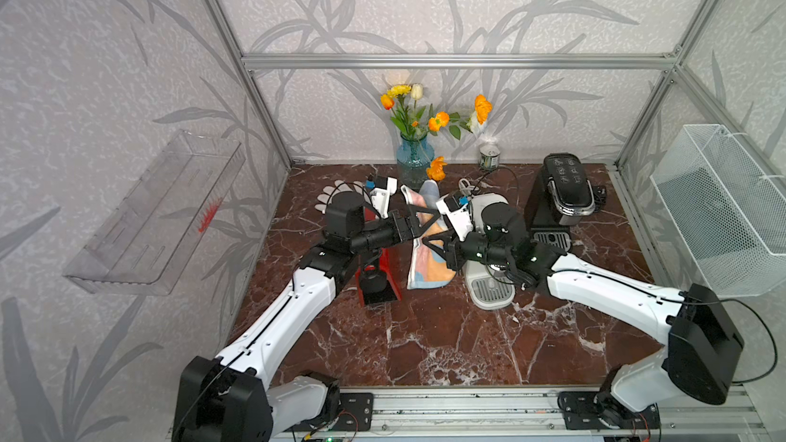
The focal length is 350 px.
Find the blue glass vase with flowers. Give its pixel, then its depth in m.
(416, 165), 1.078 m
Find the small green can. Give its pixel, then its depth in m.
(489, 155), 1.180 m
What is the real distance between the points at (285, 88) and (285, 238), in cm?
44.7
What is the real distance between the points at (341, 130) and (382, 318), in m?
0.629
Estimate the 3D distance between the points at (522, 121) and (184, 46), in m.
0.927
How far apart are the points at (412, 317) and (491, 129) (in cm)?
65.0
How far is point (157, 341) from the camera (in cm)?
71.2
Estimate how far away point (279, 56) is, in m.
0.958
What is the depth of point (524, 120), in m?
1.151
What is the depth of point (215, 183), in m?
0.694
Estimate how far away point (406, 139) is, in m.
1.050
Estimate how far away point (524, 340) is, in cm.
85.5
